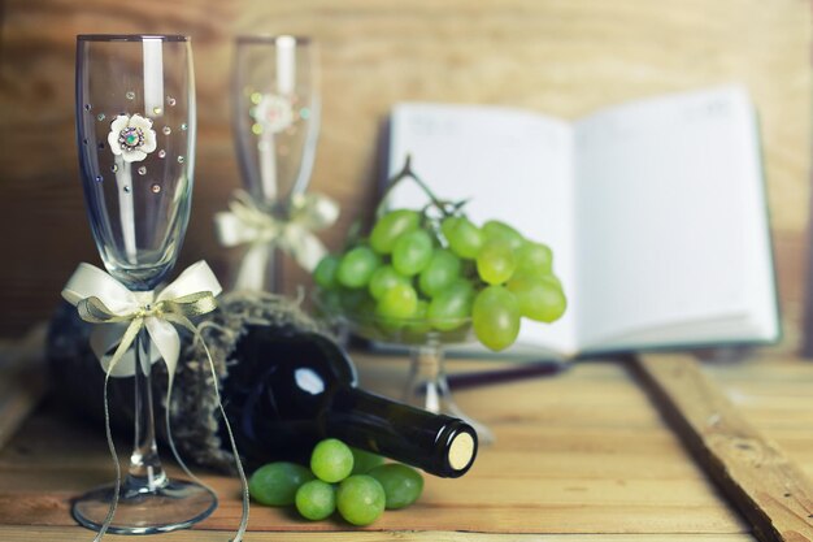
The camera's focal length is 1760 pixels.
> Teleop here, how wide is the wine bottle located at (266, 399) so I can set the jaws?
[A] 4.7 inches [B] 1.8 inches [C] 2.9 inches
C
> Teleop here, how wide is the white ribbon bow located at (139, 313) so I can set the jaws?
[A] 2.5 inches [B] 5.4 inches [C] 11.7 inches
A
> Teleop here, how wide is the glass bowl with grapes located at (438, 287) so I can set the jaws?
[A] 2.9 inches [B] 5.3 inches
B
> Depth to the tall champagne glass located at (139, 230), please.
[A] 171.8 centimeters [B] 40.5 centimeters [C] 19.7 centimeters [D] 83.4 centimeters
D
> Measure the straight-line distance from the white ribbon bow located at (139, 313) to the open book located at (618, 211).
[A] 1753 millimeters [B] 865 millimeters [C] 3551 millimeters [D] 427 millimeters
D
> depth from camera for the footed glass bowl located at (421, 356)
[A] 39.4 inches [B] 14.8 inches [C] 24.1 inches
A
